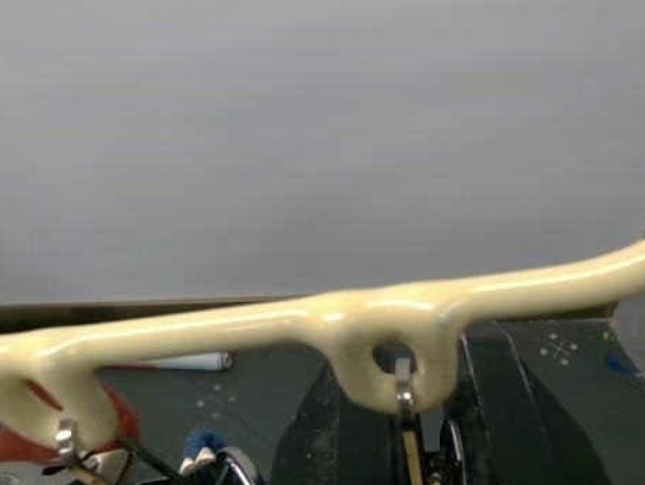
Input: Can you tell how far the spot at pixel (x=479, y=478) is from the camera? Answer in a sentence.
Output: Its depth is about 0.062 m.
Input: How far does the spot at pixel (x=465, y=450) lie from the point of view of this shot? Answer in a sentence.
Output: That's 0.066 m.
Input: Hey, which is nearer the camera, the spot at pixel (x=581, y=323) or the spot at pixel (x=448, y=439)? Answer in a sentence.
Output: I'd say the spot at pixel (x=448, y=439).
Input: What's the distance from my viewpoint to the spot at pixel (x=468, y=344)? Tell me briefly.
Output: Roughly 0.074 m from the viewpoint.
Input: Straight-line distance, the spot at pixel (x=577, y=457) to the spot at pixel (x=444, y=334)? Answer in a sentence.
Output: The distance is about 0.021 m.
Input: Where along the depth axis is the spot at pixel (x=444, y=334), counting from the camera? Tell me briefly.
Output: Depth: 0.068 m.
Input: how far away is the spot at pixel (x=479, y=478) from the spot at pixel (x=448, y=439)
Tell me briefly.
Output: About 0.009 m apart.
